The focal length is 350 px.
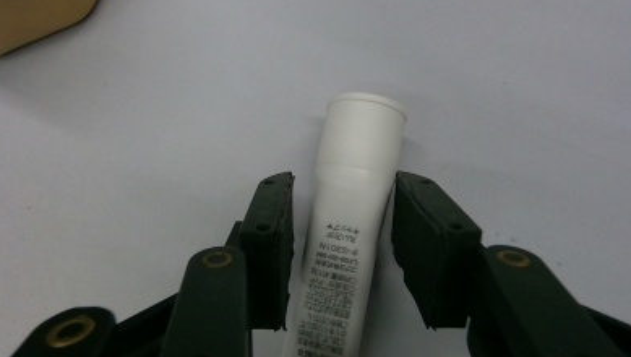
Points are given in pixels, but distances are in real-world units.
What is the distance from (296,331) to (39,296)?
0.091 metres

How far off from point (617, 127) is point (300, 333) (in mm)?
122

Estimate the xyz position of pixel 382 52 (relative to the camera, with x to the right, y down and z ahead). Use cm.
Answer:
(2.4, -4.6, 12.7)

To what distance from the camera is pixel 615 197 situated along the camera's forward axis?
11.3cm

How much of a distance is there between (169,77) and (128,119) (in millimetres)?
21

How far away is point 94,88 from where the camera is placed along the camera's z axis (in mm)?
131

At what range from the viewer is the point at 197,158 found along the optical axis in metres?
0.123

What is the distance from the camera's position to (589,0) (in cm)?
12.7

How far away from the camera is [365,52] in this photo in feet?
0.419

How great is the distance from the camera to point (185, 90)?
12.9 cm

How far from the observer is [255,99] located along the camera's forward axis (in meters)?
0.127

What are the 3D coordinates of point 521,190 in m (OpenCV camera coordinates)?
(0.067, 0.004, 0.115)

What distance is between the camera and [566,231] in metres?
0.112

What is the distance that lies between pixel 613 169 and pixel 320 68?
104 mm

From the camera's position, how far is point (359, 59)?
0.127m

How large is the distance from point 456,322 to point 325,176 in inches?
1.89

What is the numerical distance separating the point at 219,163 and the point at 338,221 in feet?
0.168

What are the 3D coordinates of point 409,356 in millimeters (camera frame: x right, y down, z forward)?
(29, 54, 107)
